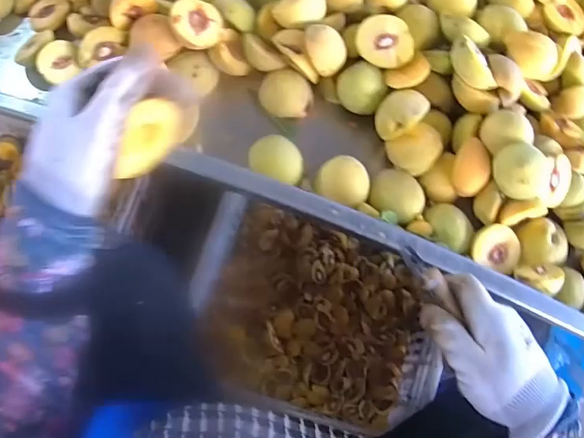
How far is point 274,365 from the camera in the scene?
25.84 inches

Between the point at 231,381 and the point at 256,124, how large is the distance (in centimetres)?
33.5

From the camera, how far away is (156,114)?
30.2 centimetres

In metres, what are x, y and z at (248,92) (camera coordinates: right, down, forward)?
(-0.048, -0.147, 0.546)

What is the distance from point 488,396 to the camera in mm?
309

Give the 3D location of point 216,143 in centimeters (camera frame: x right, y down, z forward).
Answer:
(-8.6, -8.8, 55.1)

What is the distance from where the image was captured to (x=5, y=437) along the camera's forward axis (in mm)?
263

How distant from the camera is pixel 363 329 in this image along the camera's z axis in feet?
2.38

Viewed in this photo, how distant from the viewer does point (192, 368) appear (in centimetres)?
47.9

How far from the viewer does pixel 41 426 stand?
286mm

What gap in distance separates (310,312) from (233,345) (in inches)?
5.18

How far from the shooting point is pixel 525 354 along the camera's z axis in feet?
1.03

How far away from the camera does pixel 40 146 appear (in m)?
0.25

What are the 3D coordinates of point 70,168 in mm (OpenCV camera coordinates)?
(-121, -31, 245)
